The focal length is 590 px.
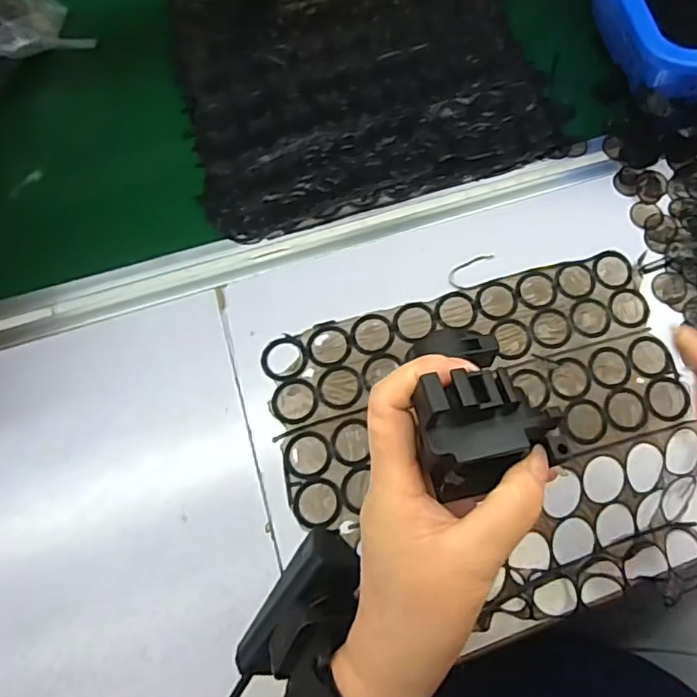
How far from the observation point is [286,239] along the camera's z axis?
0.48 meters

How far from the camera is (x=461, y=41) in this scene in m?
0.52

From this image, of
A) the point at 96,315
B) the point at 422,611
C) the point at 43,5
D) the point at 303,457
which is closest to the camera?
the point at 422,611

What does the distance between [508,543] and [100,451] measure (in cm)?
31.1

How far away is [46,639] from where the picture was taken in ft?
1.34

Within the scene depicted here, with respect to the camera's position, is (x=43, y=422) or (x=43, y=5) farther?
(x=43, y=5)

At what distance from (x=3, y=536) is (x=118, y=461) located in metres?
0.08

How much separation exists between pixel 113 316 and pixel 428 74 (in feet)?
1.10

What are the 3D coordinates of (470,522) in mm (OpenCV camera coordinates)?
(51, 70, 238)

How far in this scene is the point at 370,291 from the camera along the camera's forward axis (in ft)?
1.50

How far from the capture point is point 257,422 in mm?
439

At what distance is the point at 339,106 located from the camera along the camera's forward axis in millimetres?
513

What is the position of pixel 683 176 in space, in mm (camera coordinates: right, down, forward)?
(286, -147, 451)

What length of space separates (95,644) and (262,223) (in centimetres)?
30.5

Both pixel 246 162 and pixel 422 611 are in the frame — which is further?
pixel 246 162

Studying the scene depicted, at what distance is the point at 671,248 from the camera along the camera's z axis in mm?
438

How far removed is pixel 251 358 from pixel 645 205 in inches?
13.43

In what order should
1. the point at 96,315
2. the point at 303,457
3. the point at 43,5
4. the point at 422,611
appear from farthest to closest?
the point at 43,5 → the point at 96,315 → the point at 303,457 → the point at 422,611

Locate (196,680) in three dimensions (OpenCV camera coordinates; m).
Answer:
(-0.087, 0.199, 0.394)

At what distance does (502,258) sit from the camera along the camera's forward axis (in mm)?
451

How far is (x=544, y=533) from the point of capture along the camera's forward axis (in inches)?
15.40

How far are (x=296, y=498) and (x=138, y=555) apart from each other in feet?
0.34

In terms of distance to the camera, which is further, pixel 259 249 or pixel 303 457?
pixel 259 249
